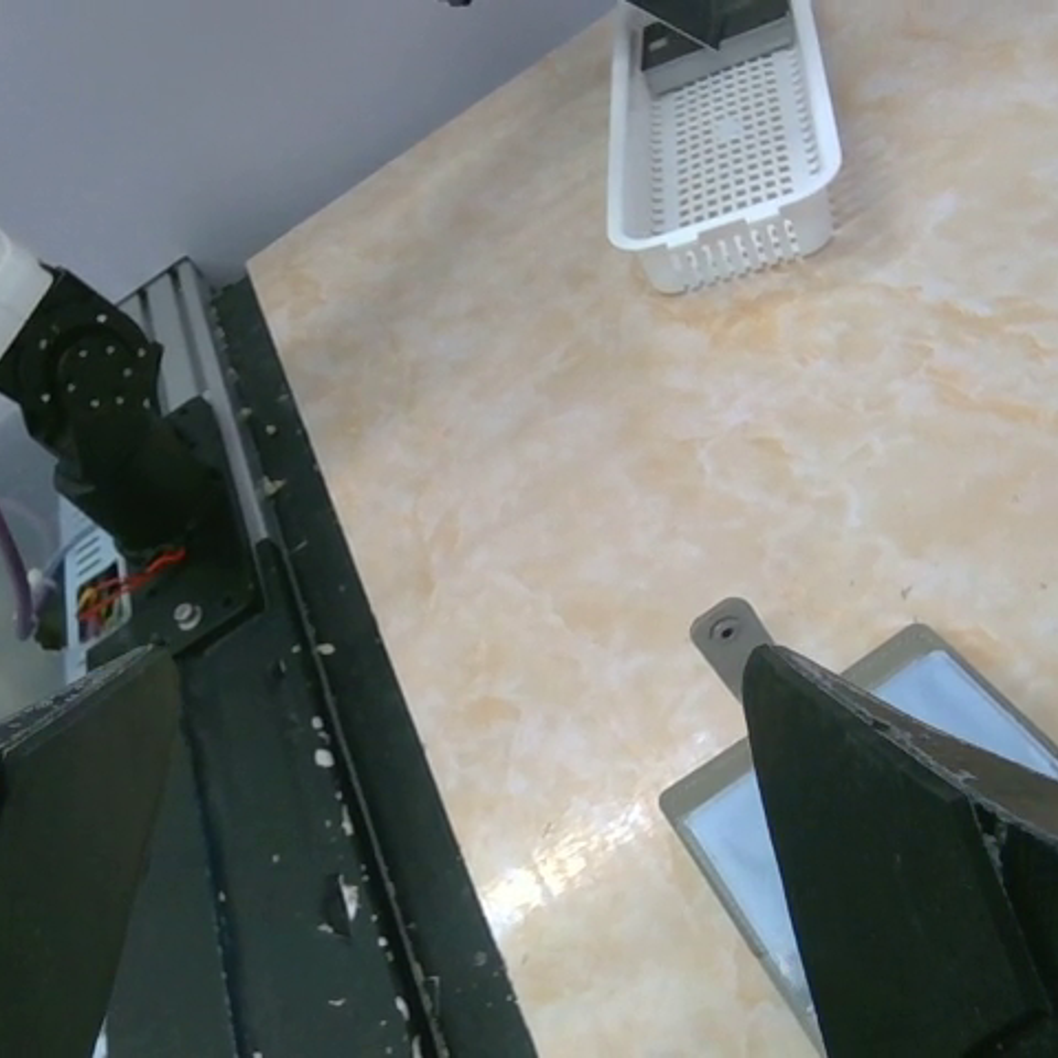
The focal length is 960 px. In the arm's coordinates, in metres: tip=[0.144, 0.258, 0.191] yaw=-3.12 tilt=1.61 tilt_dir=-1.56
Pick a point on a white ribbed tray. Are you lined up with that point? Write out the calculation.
White ribbed tray: pixel (721, 148)
Where the gripper would land, going straight down: (732, 997)
Offset right in the image ≈ 0.073 m
Offset up in the image ≈ 0.412 m
Image right, in the arm's axes = (cos(yaw), sin(yaw)) = (cos(-3.12), sin(-3.12)) = (-1.000, -0.022)
Image up, in the arm's axes = (-sin(yaw), cos(yaw)) = (0.022, -1.000)
Move = offset right * image right + offset up * image up = 0.073 * (-1.000, -0.022) + 0.412 * (0.022, -1.000) = (-0.064, -0.414) m
Goal = tip + move = (0.144, 0.258) + (-0.064, -0.414) = (0.080, -0.156) m
Distance to move = sqrt((-0.064)^2 + (-0.414)^2) = 0.419 m
Lined up (within 0.02 m)? 0.419 >= 0.02, so no
